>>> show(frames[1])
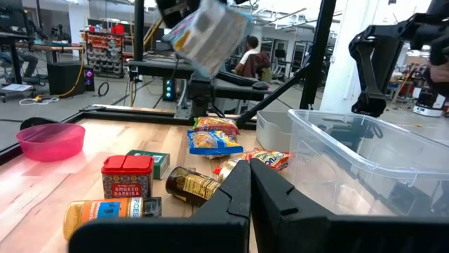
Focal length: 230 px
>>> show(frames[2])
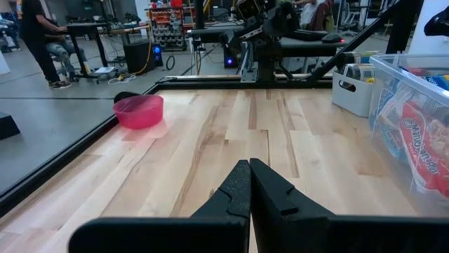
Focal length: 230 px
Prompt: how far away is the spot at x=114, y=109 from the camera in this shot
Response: About 53.3 cm.

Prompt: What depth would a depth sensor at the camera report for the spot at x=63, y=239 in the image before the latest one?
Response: Depth: 28.5 cm.

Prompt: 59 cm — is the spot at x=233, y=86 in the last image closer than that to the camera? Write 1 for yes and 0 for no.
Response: 0

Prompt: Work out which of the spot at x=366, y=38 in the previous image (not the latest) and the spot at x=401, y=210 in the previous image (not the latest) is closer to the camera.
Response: The spot at x=401, y=210 in the previous image (not the latest), I think.

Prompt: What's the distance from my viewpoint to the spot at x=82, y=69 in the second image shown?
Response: 417.5 cm or so.

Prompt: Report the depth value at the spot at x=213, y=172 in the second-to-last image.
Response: Approximately 48.1 cm.

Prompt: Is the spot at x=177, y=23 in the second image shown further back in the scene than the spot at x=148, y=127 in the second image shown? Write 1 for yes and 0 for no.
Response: 1

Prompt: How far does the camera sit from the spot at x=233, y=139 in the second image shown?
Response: It's roughly 45.6 cm from the lens.

